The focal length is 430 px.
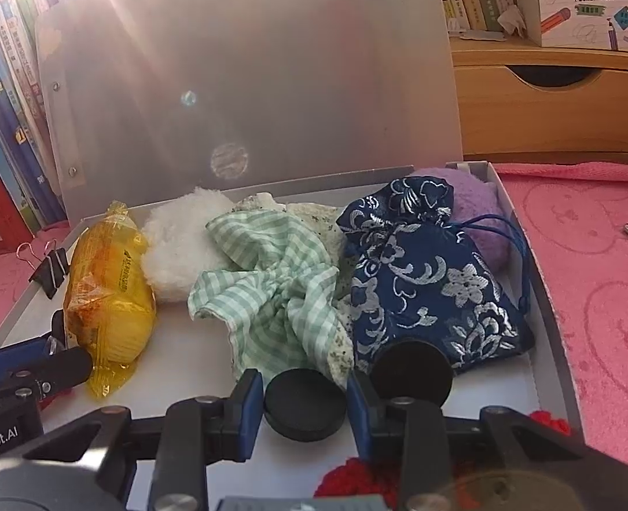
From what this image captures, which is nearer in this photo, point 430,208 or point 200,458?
point 200,458

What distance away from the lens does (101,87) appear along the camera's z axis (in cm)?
29.3

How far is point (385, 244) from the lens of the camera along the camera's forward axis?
196mm

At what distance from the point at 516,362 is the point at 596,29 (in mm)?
255

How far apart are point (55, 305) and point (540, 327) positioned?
11.65 inches

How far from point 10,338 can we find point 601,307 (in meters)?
0.35

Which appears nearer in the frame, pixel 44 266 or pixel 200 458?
pixel 200 458

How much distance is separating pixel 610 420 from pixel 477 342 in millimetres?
74

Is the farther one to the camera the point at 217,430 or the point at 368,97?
the point at 368,97

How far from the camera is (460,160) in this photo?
261mm

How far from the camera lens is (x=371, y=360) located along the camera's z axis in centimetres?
16.1

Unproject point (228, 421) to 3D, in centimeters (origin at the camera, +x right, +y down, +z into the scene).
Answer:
(-2.0, 3.8, 9.3)

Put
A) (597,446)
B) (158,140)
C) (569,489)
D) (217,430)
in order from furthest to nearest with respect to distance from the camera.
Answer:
(158,140)
(597,446)
(217,430)
(569,489)

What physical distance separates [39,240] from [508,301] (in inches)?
16.74

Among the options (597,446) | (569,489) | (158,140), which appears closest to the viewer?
(569,489)

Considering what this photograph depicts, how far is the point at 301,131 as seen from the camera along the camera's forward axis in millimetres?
285

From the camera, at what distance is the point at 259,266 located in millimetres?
212

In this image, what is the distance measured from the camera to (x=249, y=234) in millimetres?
213

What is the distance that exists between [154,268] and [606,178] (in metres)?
0.32

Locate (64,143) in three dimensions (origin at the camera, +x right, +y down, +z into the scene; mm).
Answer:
(-208, -96, 309)

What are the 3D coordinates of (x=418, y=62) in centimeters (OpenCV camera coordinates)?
(6.6, -12.2, 24.7)

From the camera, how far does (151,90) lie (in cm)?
29.0

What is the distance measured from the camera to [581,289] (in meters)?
0.20
